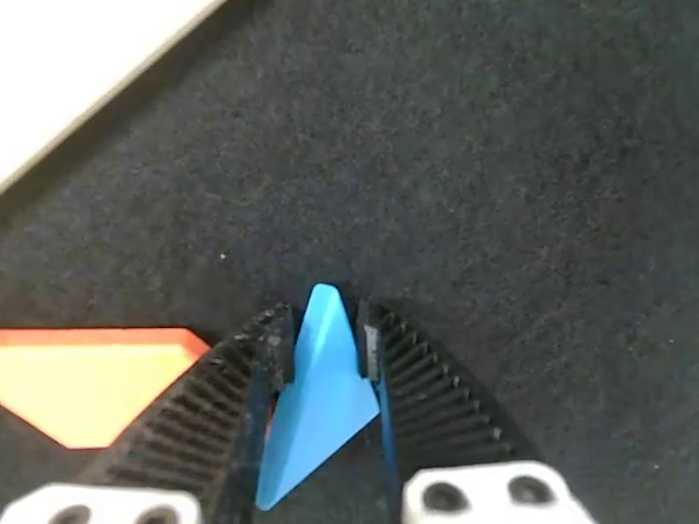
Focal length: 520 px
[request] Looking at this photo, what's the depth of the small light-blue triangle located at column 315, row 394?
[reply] It's roughly 0.119 m from the lens.
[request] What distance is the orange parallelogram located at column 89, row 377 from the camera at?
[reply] 0.109 m.
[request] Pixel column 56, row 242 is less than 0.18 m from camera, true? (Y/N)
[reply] Y.
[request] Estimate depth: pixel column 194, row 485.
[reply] Close to 0.081 m.
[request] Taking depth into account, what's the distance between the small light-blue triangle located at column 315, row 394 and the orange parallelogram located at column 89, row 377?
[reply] Straight line: 0.048 m.
